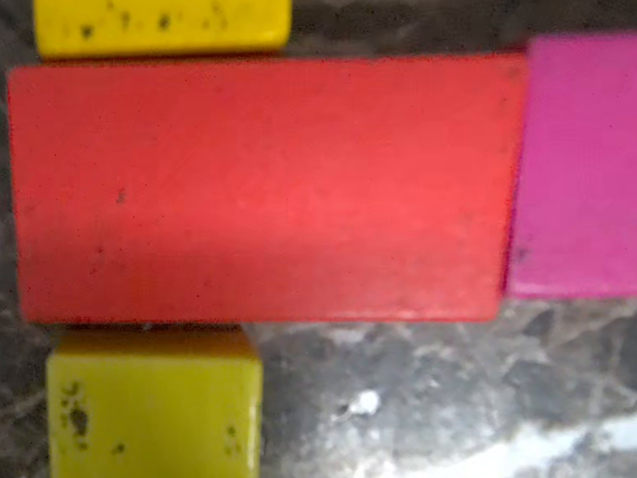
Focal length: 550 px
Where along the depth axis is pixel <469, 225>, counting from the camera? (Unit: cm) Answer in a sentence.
I'd estimate 8 centimetres.
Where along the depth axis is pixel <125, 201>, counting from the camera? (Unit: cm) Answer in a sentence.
I'd estimate 6 centimetres.
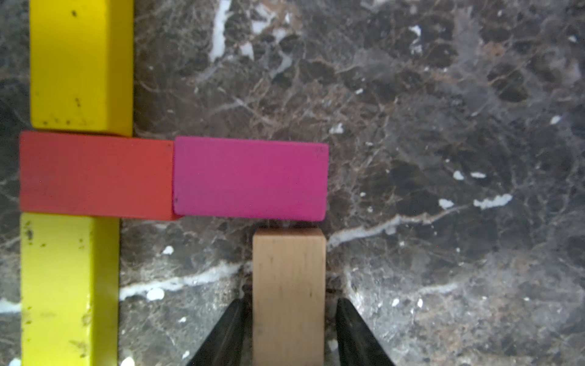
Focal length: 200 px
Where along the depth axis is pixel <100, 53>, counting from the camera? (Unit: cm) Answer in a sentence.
I'd estimate 8 centimetres.
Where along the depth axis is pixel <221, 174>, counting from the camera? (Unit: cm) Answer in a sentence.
I'd estimate 8 centimetres.
